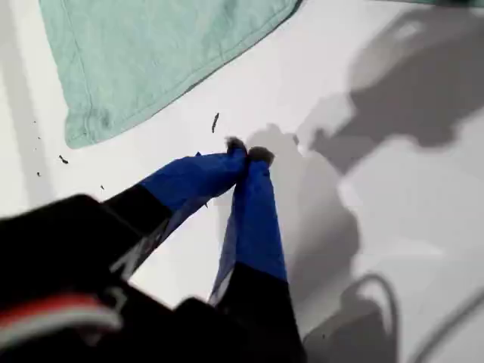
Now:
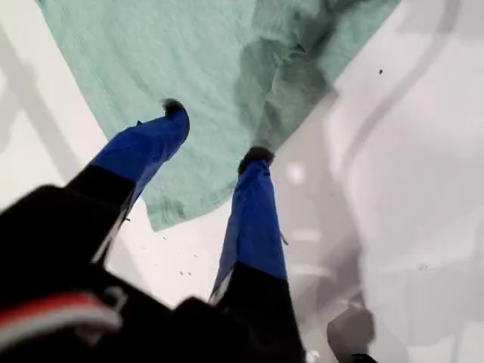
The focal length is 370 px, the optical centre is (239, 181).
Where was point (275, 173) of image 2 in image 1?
[258, 96]
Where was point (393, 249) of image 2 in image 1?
[428, 224]
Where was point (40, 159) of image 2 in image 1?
out of view
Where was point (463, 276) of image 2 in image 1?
out of view
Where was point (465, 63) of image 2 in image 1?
out of view
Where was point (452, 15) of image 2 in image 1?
out of view
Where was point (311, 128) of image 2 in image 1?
[315, 20]
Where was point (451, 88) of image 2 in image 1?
out of view
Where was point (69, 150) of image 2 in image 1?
[15, 71]
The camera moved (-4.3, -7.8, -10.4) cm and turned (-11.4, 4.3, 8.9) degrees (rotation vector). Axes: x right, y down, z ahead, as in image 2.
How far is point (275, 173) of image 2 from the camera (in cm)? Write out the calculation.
In image 1: (258, 96)
Lens distortion: small
Without the rotation = (258, 96) rotated by (11.4, -4.3, -8.9) degrees = (210, 14)
Shift in y = 14 - 173 = -159 px
Pixels from centre = 14 - 181 = -167 px
Depth = (focal length · move down - pixels from centre · move ahead) / shift = (370 · (-7.8) - (-167) · (-10.4)) / (-159) = (-2886 - 1736.8) / (-159) = -4622.8 / (-159) = 29.1 cm
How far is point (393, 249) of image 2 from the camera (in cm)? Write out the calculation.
In image 1: (428, 224)
Lens distortion: small
Without the rotation = (428, 224) rotated by (11.4, -4.3, -8.9) degrees = (394, 123)
Shift in y = 123 - 249 = -126 px
Pixels from centre = 123 - 181 = -58 px
Depth = (focal length · move down - pixels from centre · move ahead) / shift = (370 · (-7.8) - (-58) · (-10.4)) / (-126) = (-2886 - 603.2) / (-126) = -3489.2 / (-126) = 27.7 cm
